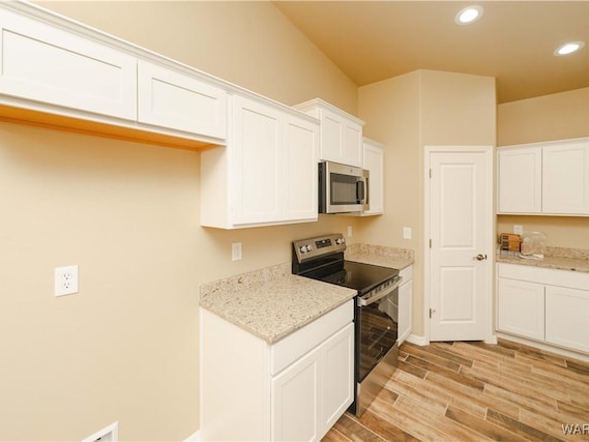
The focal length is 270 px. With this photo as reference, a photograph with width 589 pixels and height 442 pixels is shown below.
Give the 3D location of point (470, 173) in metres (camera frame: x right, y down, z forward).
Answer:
(1.97, -0.53, 3.03)

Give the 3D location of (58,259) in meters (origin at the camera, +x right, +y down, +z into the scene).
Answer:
(-1.06, 0.17, 1.17)

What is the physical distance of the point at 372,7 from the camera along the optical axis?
212 centimetres

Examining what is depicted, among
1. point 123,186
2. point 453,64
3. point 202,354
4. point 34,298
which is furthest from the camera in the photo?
point 453,64

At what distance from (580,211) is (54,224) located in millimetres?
4497

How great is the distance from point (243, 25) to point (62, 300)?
81.2 inches

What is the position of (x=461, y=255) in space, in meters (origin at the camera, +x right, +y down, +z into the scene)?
(1.88, 0.39, 3.05)

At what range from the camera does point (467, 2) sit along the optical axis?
2019mm

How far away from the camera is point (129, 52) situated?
109 cm

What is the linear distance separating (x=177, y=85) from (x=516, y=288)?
381 cm

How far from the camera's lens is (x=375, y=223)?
3354 mm

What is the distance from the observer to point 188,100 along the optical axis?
130 centimetres

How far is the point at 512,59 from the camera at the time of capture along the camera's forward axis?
8.95 ft

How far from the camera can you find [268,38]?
216cm

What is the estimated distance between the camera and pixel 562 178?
3.00 meters

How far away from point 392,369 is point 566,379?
5.03 ft

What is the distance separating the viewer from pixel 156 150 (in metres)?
1.49

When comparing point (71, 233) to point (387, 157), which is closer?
point (71, 233)

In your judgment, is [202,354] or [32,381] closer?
[32,381]

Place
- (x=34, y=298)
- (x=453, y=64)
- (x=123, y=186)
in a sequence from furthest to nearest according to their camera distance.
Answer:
(x=453, y=64), (x=123, y=186), (x=34, y=298)

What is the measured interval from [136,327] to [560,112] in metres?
5.04

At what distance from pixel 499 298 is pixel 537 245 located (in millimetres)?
861

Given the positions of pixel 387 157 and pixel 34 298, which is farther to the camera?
pixel 387 157
